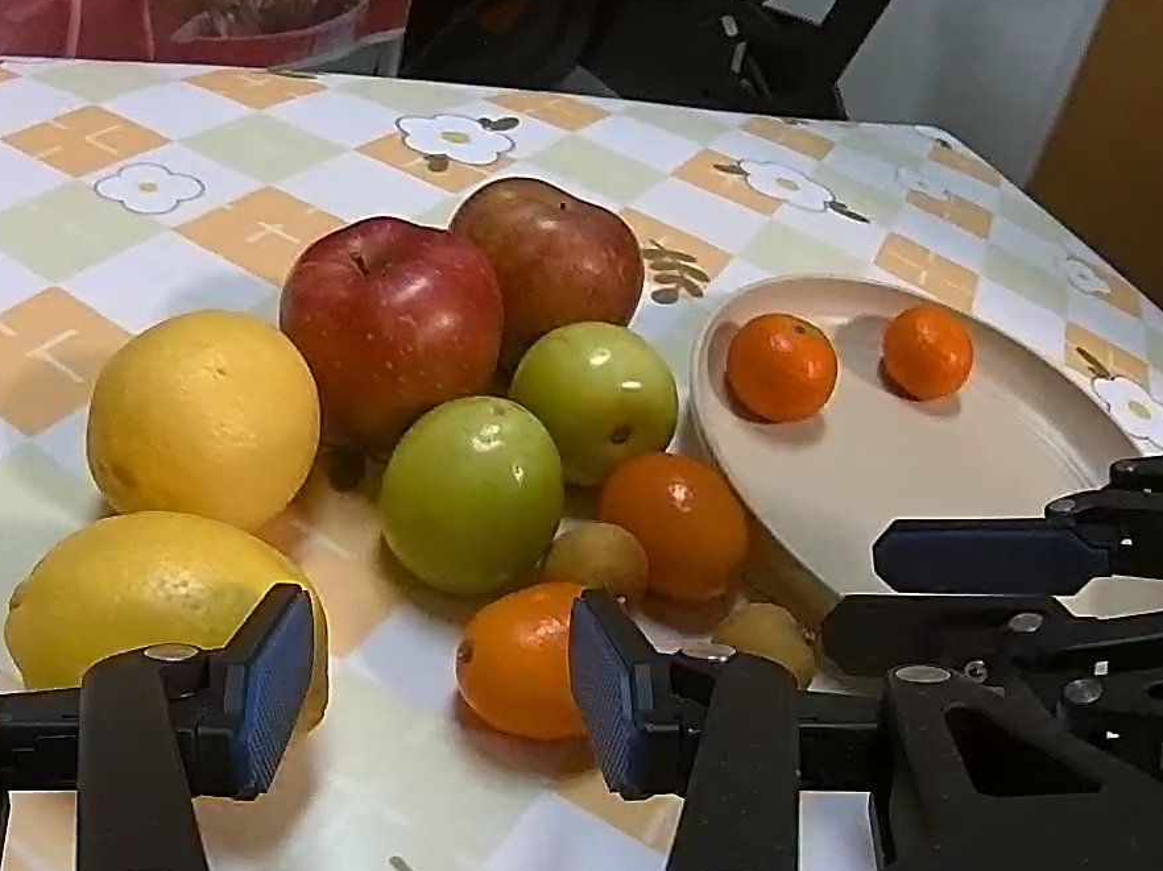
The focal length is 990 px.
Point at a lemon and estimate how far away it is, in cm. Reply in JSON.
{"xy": [202, 417], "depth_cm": 21.7}
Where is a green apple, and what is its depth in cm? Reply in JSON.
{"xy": [472, 488], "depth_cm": 23.0}
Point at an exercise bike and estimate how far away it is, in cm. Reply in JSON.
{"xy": [517, 0], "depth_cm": 139.7}
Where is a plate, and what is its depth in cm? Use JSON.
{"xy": [1022, 440], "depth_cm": 34.0}
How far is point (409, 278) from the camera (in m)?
0.259
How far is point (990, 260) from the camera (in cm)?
48.8
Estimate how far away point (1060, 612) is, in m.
0.163
